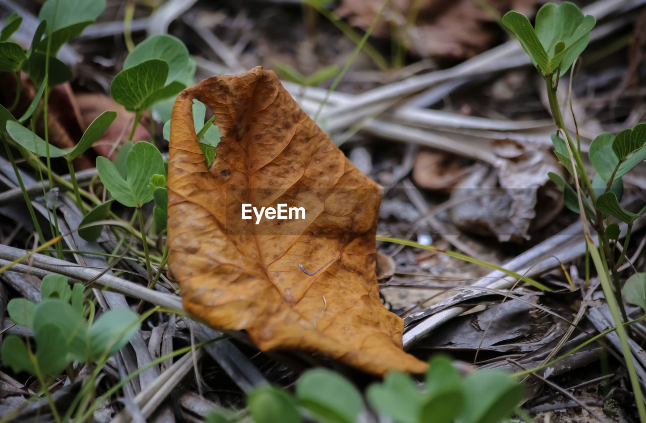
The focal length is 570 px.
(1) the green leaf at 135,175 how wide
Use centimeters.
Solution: 2.9 centimeters
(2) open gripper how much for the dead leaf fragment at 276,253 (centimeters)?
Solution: 9.3 centimeters
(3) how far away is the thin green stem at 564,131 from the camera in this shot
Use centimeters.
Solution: 26.2 centimeters
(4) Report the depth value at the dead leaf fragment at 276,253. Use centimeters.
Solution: 25.0 centimeters
